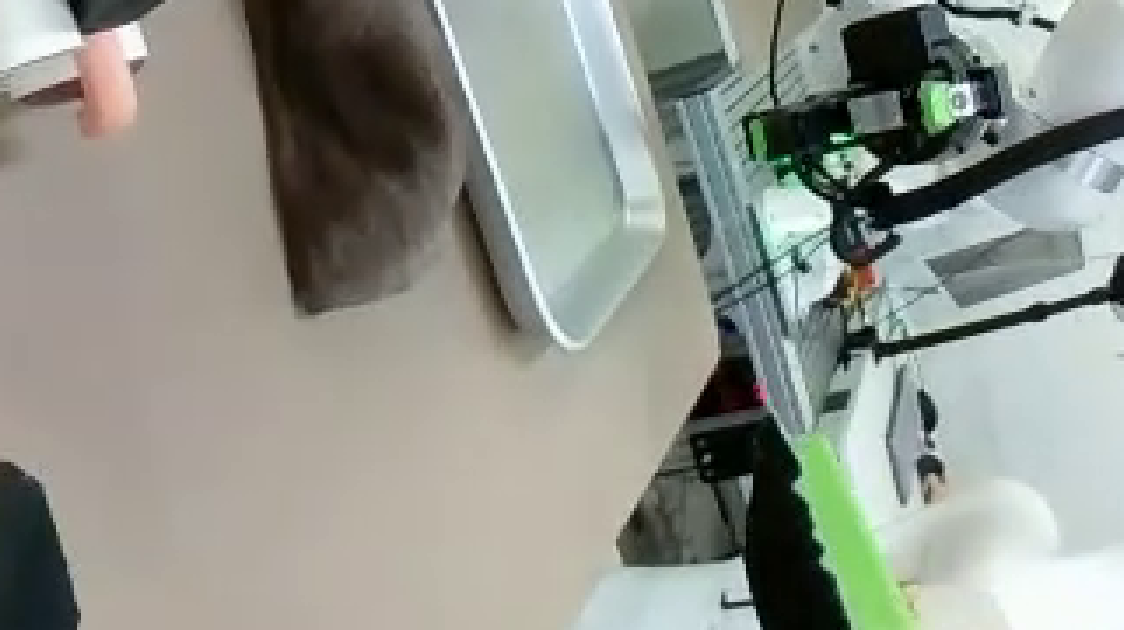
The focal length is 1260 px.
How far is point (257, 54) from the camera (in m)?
0.54
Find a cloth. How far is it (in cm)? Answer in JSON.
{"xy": [355, 64], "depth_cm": 52.7}
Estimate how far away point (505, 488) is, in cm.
64.9
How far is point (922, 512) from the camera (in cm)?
93.3
